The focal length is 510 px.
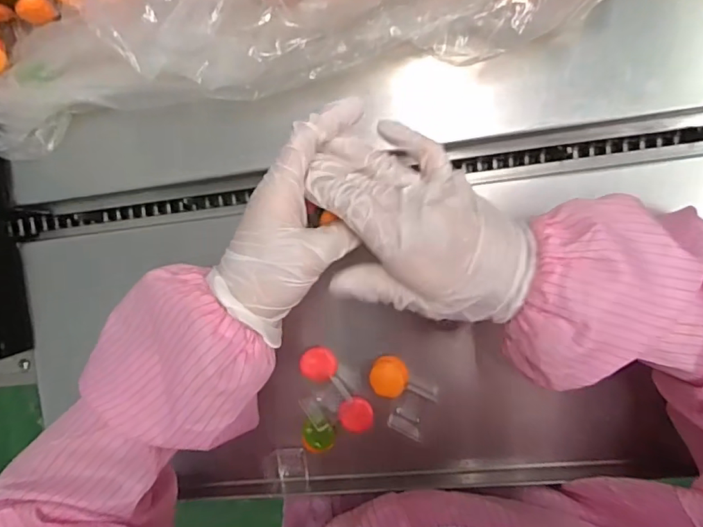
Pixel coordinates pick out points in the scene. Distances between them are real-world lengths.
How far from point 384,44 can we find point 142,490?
326mm

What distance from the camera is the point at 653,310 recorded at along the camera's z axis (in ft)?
0.88

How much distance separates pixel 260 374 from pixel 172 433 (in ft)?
0.18

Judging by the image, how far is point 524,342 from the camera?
0.28 meters

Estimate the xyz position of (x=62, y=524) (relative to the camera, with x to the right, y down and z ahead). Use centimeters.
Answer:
(-16.1, 14.5, 28.0)

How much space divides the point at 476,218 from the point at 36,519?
0.29 metres

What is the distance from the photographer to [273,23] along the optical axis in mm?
353

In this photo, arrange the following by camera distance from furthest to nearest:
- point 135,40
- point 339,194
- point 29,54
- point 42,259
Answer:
point 42,259 > point 29,54 > point 135,40 > point 339,194

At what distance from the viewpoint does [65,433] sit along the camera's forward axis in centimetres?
29.0

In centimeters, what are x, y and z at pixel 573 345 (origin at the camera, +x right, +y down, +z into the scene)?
(11.6, 4.3, 26.9)

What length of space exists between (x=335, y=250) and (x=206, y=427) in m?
0.12

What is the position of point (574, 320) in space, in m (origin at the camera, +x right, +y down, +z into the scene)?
(0.115, 0.030, 0.266)

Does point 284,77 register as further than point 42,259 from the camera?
No

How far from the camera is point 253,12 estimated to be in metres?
0.35

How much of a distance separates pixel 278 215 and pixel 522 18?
0.688 feet

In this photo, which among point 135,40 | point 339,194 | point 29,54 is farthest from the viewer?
point 29,54

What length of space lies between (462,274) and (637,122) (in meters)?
0.23

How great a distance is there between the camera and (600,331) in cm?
26.4

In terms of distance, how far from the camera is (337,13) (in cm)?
33.8

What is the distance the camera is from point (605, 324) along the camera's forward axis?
26.3cm

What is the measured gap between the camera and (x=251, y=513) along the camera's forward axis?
57.0 centimetres

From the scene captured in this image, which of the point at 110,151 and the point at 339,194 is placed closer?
the point at 339,194

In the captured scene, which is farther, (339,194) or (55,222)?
(55,222)
